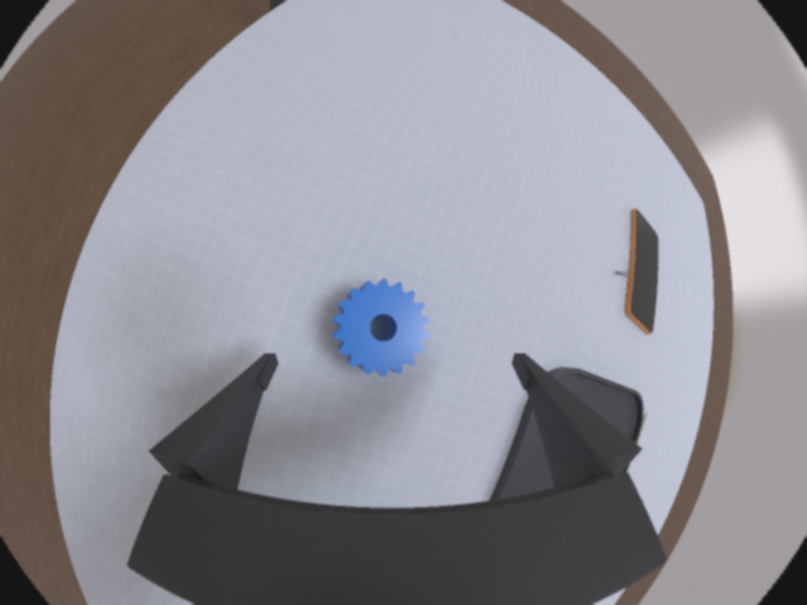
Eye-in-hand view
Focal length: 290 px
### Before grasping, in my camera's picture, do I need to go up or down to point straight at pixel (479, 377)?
down

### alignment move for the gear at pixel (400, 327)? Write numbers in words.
right: three millimetres and up: zero millimetres

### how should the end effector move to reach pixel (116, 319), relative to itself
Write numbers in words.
left: one hundred eighty-two millimetres, up: fifteen millimetres and forward: eight millimetres

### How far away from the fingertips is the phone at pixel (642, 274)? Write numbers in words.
three hundred five millimetres

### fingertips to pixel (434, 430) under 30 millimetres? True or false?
false

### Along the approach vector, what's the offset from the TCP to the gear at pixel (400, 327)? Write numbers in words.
twenty-seven millimetres

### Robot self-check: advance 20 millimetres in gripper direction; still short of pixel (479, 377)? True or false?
true

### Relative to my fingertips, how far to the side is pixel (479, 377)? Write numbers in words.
right: fifty-six millimetres

